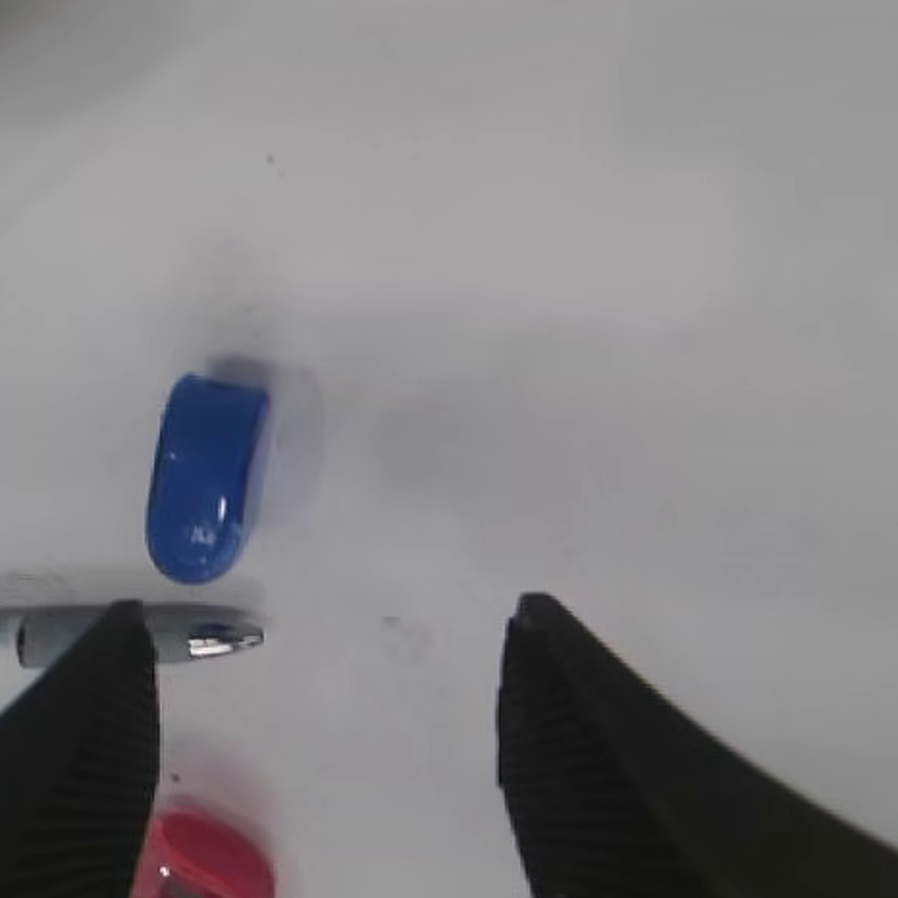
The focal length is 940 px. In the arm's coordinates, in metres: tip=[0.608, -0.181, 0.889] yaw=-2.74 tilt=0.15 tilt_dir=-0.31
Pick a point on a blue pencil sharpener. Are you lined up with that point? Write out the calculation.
Blue pencil sharpener: pixel (209, 448)
Spot straight below the gripper: (362, 402)
Offset right in the picture ≈ -0.028 m
Offset up in the picture ≈ 0.000 m
Picture right, in the arm's axes = (cos(yaw), sin(yaw)) = (cos(-2.74), sin(-2.74)) = (-0.920, -0.391)
Picture up, in the arm's axes = (-sin(yaw), cos(yaw)) = (0.391, -0.920)
Move = offset right × picture right + offset up × picture up = -0.028 × (-0.920, -0.391) + 0.000 × (0.391, -0.920) = (0.026, 0.011) m
Target = tip + move = (0.608, -0.181) + (0.026, 0.011) = (0.634, -0.170) m
Distance to move = √(0.026² + 0.011²) = 0.028 m
Lined up (within 0.02 m)? 0.028 ≥ 0.02, so no
